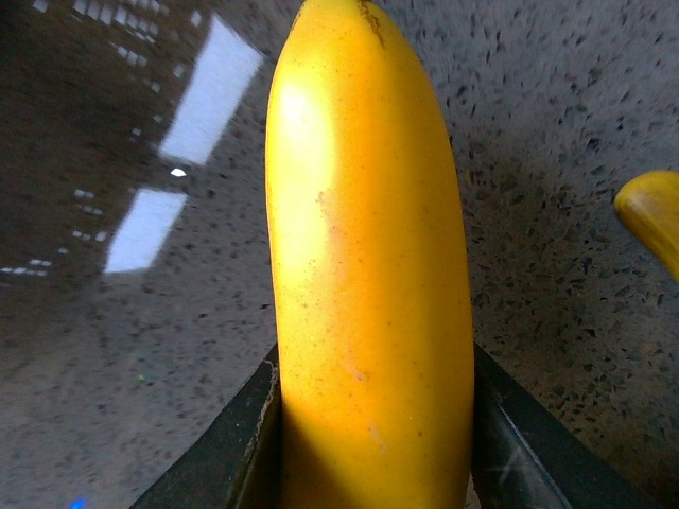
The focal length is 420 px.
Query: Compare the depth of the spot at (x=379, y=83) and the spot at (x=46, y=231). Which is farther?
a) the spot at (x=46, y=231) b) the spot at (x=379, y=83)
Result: a)
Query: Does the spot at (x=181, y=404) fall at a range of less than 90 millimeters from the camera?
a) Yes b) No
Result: b)
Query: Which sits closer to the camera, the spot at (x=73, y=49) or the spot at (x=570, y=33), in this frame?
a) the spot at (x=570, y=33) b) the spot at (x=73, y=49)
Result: a)
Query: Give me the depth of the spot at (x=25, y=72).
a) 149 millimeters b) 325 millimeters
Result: a)
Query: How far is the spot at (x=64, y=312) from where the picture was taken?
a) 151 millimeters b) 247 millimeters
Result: a)
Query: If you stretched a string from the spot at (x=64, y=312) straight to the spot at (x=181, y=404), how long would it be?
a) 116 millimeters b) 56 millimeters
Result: b)
